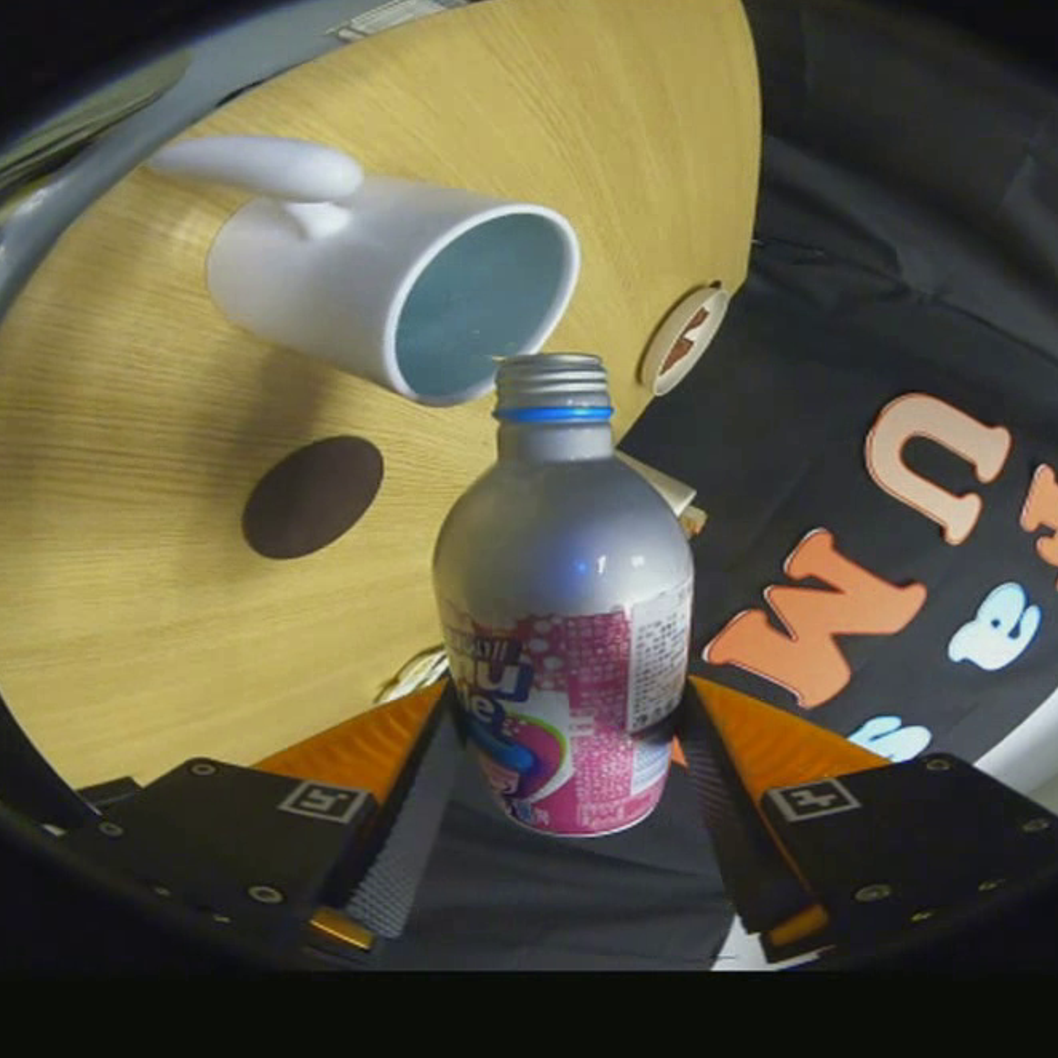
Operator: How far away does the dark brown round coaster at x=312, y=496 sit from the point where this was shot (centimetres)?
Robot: 26.2 cm.
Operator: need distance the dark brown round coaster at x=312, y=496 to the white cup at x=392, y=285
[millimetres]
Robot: 186 mm.
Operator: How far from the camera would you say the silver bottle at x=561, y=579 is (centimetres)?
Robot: 10.6 cm.
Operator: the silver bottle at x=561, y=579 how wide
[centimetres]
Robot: 6.2 cm.
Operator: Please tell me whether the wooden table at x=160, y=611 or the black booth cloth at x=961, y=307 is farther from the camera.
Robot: The black booth cloth.
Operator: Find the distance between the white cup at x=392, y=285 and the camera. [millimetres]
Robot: 114 mm.
